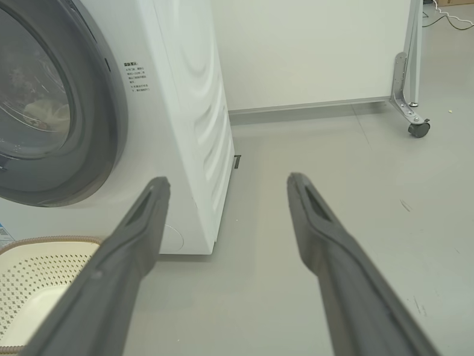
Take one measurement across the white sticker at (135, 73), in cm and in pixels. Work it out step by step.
Actual size ~ 4.6 cm
Edges: (132, 61), (140, 91)
Size in the image = sqrt((140 - 132)**2 + (91 - 61)**2) = 31 px
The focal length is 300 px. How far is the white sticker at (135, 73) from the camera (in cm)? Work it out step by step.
Distance from the camera = focal length * actual size / size in the image = 300 * 4.6 / 31 = 44.5 cm
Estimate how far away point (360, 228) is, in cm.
71.5
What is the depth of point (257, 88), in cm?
114.9
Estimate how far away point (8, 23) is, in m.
0.461
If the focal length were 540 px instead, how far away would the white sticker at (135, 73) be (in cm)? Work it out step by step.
Distance from the camera = focal length * actual size / size in the image = 540 * 4.6 / 31 = 80.1 cm
